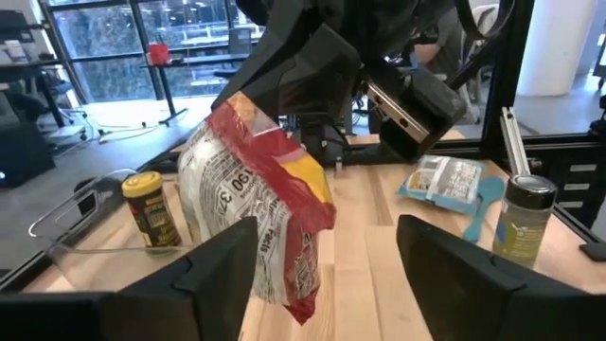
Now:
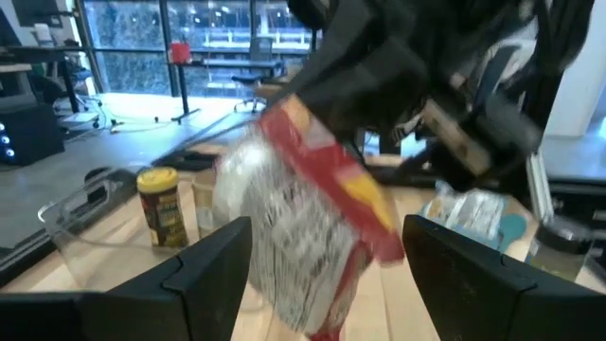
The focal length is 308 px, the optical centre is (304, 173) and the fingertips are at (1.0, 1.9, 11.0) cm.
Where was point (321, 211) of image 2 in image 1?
[264, 192]
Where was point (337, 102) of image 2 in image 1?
[281, 92]
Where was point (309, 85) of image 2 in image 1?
[252, 79]
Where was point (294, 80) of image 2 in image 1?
[240, 75]
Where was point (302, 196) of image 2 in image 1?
[249, 181]
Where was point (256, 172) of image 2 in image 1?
[206, 165]
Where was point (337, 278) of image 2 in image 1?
[282, 248]
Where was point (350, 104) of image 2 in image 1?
[293, 93]
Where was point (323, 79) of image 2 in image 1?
[266, 70]
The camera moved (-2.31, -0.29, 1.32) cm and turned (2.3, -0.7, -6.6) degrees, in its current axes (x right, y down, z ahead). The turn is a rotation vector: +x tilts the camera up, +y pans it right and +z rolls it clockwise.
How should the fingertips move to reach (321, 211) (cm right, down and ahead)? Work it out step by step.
Match in image 1: (264, 192)
Lens distortion: small
Without the rotation = (264, 192) rotated by (-2.3, 0.7, 6.6) degrees = (265, 200)
Parallax in x = 265 - 321 = -56 px
Pixels from centre = 265 - 304 = -39 px
Depth = (focal length * move right - pixels from centre * move ahead) / parallax = (308 * (-2.31) - (-39) * 1.32) / (-56) = (-711.48 - (-51.48)) / (-56) = -660 / (-56) = 11.8 cm
Right of the camera = (x - centre x) * depth / focal length = (321 - 304) * 11.8 / 308 = 0.7 cm
Down from the camera = (y - centre y) * depth / focal length = (211 - 173) * 11.8 / 308 = 1.5 cm
Offset = (right, down, depth) - fingertips = (0.7, 1.5, 11.8) - (1.0, 1.9, 11.0) = (-0.3, -0.4, 0.8) cm
Would the fingertips close on that exact spot? maybe
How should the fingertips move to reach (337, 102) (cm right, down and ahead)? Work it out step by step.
Match in image 1: (281, 92)
Lens distortion: small
Without the rotation = (281, 92) rotated by (-2.3, 0.7, 6.6) degrees = (294, 103)
Parallax in x = 294 - 337 = -43 px
Pixels from centre = 294 - 304 = -10 px
Depth = (focal length * move right - pixels from centre * move ahead) / parallax = (308 * (-2.31) - (-10) * 1.32) / (-43) = (-711.48 - (-13.2)) / (-43) = -698.28 / (-43) = 16.2 cm
Right of the camera = (x - centre x) * depth / focal length = (337 - 304) * 16.2 / 308 = 1.7 cm
Down from the camera = (y - centre y) * depth / focal length = (102 - 173) * 16.2 / 308 = -3.7 cm
Offset = (right, down, depth) - fingertips = (1.7, -3.7, 16.2) - (1.0, 1.9, 11.0) = (0.7, -5.6, 5.2) cm
Would the fingertips close on that exact spot? no
